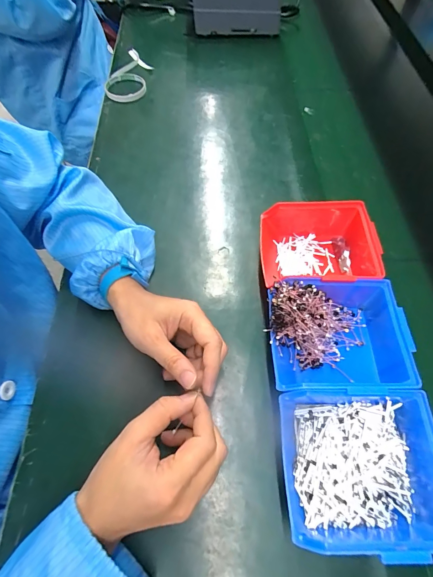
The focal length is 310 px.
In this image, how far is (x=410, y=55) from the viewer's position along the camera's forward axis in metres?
0.764

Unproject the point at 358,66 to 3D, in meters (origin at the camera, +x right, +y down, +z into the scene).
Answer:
(0.438, -0.685, 0.943)

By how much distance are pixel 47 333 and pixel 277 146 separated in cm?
48.0

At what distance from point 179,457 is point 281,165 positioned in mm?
460

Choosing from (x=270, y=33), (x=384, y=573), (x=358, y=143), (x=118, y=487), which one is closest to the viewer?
(x=118, y=487)

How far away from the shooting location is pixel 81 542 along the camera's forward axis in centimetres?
22.6

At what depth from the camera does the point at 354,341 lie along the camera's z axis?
1.221 feet

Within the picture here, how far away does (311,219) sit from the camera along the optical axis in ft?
1.474

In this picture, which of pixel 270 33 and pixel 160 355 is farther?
pixel 270 33

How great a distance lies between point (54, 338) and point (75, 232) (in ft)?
0.479

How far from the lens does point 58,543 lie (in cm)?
22.6

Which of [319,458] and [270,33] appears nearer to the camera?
[319,458]

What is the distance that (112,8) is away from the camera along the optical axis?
1462mm

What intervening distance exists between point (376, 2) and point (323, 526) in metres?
1.320

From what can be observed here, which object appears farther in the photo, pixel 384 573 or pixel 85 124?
pixel 85 124

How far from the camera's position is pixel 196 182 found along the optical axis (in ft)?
1.649

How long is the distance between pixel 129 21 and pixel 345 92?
60.6 centimetres

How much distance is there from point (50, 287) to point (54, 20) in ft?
2.475

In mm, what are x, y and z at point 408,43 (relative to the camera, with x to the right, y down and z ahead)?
(493, -630, 783)

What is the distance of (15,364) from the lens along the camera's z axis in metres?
0.349

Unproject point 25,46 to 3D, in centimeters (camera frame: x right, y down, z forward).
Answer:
(-47.2, -60.0, 75.5)

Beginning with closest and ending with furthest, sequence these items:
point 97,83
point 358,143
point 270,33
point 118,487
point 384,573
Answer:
1. point 118,487
2. point 384,573
3. point 358,143
4. point 270,33
5. point 97,83

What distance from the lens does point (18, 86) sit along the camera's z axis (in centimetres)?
81.6
